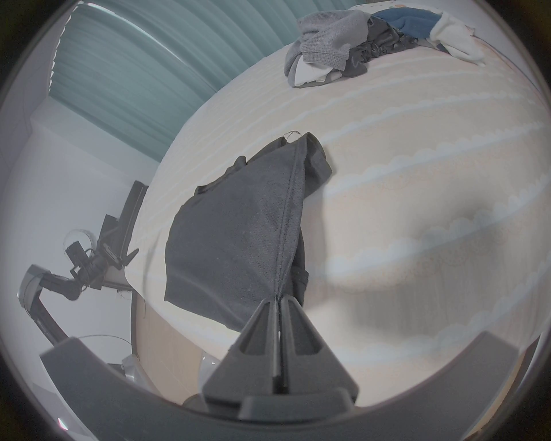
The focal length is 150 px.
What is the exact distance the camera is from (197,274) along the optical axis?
0.576ft

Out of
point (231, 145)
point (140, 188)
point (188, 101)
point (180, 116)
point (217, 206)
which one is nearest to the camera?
point (217, 206)

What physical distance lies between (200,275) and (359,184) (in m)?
0.21

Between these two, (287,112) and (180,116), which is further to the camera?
(180,116)

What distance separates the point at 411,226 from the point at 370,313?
76 millimetres

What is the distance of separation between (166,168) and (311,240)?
0.92 m

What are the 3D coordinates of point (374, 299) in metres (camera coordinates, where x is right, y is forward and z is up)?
(0.076, 0.093, -0.060)

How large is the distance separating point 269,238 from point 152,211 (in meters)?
0.70

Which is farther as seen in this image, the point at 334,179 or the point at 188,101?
the point at 188,101

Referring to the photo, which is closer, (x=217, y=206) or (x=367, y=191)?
(x=367, y=191)

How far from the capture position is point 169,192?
1.540 ft

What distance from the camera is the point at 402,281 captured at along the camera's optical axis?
0.09 m

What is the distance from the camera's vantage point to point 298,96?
0.24 metres

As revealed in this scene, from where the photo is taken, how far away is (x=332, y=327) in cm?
10.1

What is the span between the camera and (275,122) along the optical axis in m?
0.24

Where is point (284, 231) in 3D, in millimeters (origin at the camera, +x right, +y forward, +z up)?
(8, 130, -9)

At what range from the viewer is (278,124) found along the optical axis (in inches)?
9.38

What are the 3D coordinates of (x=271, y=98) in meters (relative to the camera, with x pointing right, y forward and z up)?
(-0.010, 0.302, 0.300)

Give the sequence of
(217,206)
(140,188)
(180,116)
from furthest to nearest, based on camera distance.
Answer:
(140,188) → (180,116) → (217,206)

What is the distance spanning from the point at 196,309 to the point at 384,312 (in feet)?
0.73

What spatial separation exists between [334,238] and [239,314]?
0.12m

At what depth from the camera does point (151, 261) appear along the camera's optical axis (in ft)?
1.22

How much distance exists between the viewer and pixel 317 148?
140mm
